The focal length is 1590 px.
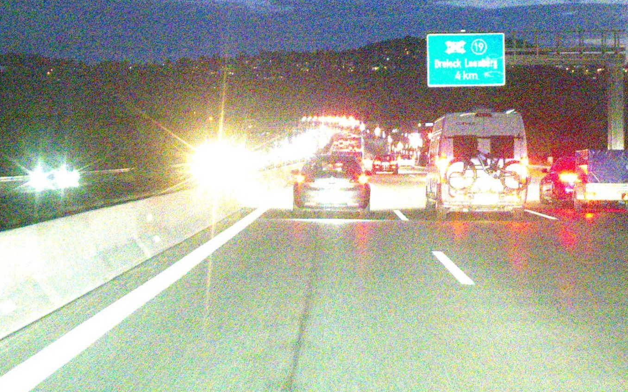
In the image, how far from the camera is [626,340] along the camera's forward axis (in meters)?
13.2

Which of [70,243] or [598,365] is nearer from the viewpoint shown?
[598,365]

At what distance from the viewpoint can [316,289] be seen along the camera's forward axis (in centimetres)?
1810

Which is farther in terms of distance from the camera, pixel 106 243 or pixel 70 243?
pixel 106 243

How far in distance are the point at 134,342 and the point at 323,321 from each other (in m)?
2.25

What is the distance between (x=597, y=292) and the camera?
1780cm

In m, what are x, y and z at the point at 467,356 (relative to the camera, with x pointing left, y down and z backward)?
(-1.18, 1.22, -12.17)

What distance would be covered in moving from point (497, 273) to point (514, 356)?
842 centimetres

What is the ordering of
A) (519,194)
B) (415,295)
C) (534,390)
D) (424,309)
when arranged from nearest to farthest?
(534,390) < (424,309) < (415,295) < (519,194)

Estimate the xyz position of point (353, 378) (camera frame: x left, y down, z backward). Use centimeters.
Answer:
(-27, 124, -1086)

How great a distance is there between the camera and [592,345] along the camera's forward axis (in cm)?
1282

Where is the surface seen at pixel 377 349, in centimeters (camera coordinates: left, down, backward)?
(-50, 119, -1246)

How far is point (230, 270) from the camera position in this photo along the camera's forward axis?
20.7m

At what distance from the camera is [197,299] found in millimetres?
16621

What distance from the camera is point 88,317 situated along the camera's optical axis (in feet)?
48.3

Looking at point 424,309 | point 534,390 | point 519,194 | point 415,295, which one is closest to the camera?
point 534,390

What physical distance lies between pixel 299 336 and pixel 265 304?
8.97ft

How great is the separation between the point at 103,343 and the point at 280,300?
4160mm

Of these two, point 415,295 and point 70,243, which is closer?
point 70,243

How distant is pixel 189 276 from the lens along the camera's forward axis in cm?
1960

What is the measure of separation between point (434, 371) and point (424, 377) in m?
0.38

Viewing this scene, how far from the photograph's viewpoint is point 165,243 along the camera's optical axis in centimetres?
2309

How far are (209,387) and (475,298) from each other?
6.99 meters
